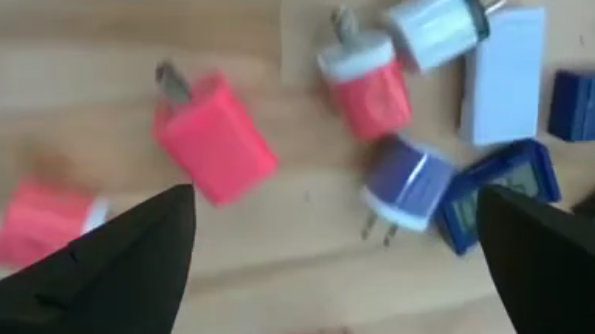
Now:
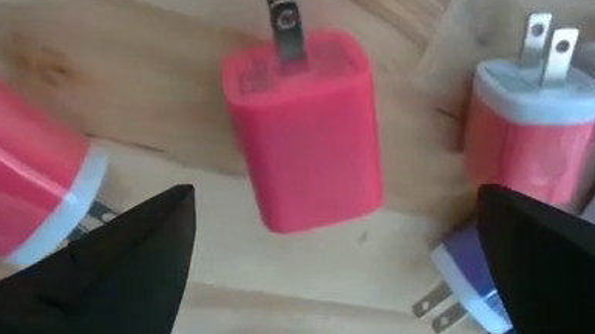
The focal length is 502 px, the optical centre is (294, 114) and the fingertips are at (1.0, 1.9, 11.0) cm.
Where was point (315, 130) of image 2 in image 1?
[208, 135]
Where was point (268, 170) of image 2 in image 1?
[193, 169]
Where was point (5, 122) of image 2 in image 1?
[38, 198]
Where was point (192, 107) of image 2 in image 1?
[151, 153]
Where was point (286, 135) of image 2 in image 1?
[193, 144]
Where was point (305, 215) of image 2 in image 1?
[229, 188]
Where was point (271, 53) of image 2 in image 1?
[168, 101]
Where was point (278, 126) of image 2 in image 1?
[185, 141]
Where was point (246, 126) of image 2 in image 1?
[169, 148]
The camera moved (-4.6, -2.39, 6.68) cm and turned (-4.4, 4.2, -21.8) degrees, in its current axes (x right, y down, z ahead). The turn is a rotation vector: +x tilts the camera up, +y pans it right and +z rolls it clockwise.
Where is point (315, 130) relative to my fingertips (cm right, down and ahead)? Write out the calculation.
Match in image 1: (208, 135)
Lens distortion: small
Corrected for the turn = (208, 135) rotated by (4.4, -4.2, 21.8) degrees = (176, 56)
Shift in x = 176 - 315 = -139 px
Pixels from centre = 176 - 294 = -118 px
Depth = (focal length · move right - pixels from centre · move ahead) / shift = (502 · (-4.6) - (-118) · 6.68) / (-139) = (-2309.2 - (-788.24)) / (-139) = -1520.96 / (-139) = 10.9 cm
Right of the camera = (x - centre x) · depth / focal length = (315 - 294) · 10.9 / 502 = 0.5 cm
Down from the camera = (y - centre y) · depth / focal length = (130 - 114) · 10.9 / 502 = 0.3 cm
From the fingertips = (right, down, depth) - fingertips = (0.5, 0.3, 10.9) - (1.0, 1.9, 11.0) = (-0.5, -1.6, -0.1) cm
Between the fingers? maybe
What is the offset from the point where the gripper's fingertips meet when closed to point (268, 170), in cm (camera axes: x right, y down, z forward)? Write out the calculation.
Match in image 1: (193, 169)
Lens distortion: small
Corrected for the turn = (193, 169) rotated by (4.4, -4.2, 21.8) degrees = (149, 83)
Shift in x = 149 - 268 = -119 px
Pixels from centre = 149 - 294 = -145 px
Depth = (focal length · move right - pixels from centre · move ahead) / shift = (502 · (-4.6) - (-145) · 6.68) / (-119) = (-2309.2 - (-968.6)) / (-119) = -1340.6 / (-119) = 11.3 cm
Right of the camera = (x - centre x) · depth / focal length = (268 - 294) · 11.3 / 502 = -0.6 cm
Down from the camera = (y - centre y) · depth / focal length = (170 - 114) · 11.3 / 502 = 1.3 cm
From the fingertips = (right, down, depth) - fingertips = (-0.6, 1.3, 11.3) - (1.0, 1.9, 11.0) = (-1.6, -0.6, 0.3) cm
Between the fingers? maybe
